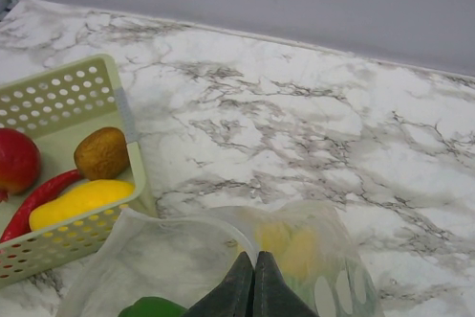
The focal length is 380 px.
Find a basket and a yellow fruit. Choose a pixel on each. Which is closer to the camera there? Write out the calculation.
Basket: pixel (56, 106), depth ≈ 46.2 cm
Yellow fruit: pixel (91, 195), depth ≈ 37.5 cm
Comparison: 37.5 < 46.2
Answer: yellow fruit
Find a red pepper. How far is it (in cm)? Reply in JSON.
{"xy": [51, 190], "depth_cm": 43.2}
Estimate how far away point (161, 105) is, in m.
0.500
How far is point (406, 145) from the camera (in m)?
0.443
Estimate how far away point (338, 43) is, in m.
0.521
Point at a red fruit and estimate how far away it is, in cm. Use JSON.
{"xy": [1, 156], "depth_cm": 40.0}
